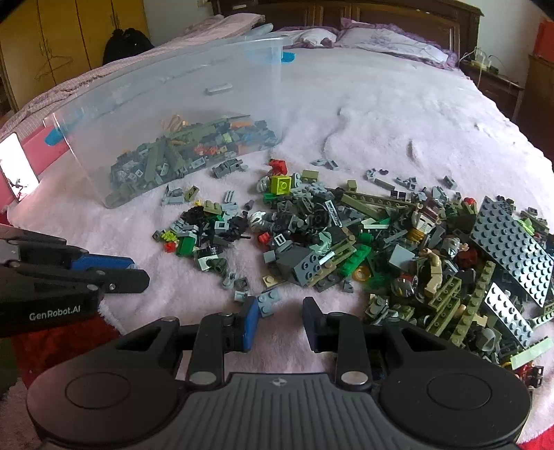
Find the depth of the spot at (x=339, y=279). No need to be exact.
Close to 7 inches.
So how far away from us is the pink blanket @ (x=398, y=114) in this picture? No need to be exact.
15 inches, roughly.
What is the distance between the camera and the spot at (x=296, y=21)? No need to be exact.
Close to 53 inches.
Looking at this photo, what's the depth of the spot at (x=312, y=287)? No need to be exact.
Its depth is about 7 inches.
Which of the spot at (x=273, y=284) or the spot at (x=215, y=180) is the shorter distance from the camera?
The spot at (x=273, y=284) is closer to the camera.
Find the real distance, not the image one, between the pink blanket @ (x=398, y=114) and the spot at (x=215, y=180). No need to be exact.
14 inches or so.
